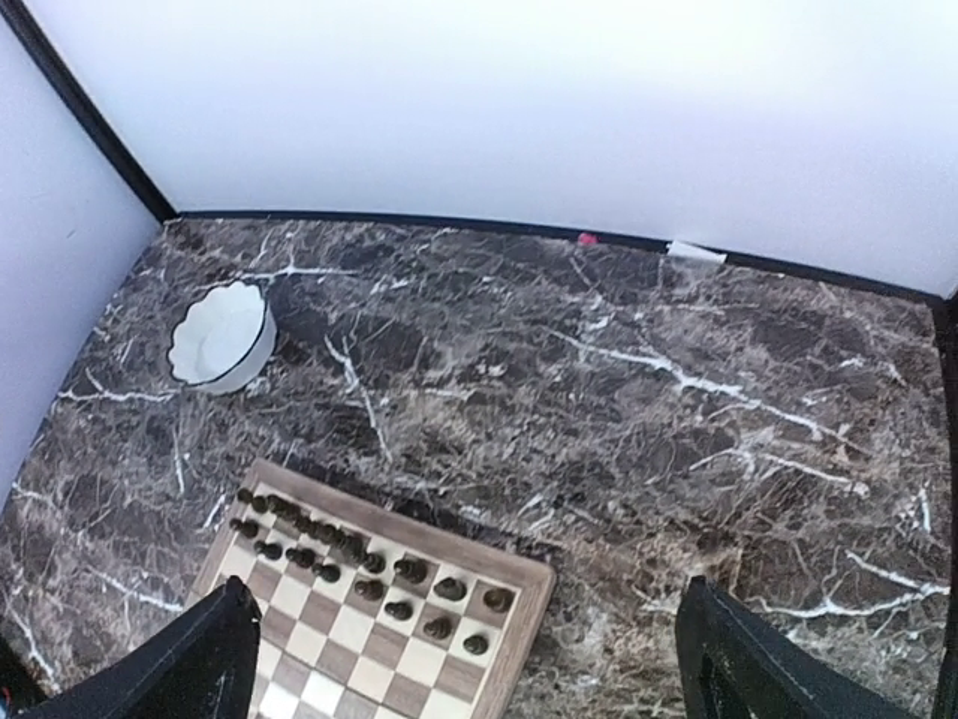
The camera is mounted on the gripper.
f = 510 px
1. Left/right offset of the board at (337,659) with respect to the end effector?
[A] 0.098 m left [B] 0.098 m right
[A] 0.098 m left
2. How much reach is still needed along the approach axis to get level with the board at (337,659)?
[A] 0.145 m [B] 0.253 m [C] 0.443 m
[A] 0.145 m
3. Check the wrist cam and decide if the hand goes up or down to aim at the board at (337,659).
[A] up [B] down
[B] down
